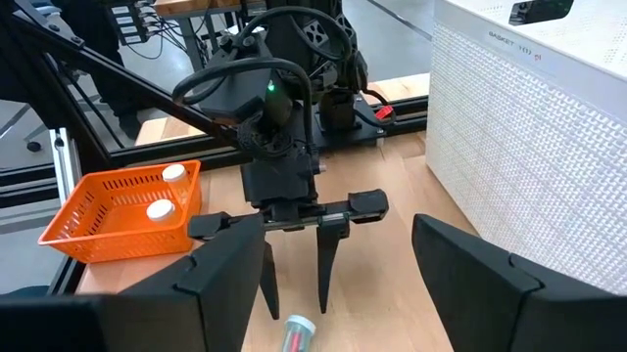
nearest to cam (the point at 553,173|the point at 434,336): The point at 553,173
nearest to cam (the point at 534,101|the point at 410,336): The point at 534,101
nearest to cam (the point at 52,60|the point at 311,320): The point at 311,320
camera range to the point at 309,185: 271 mm
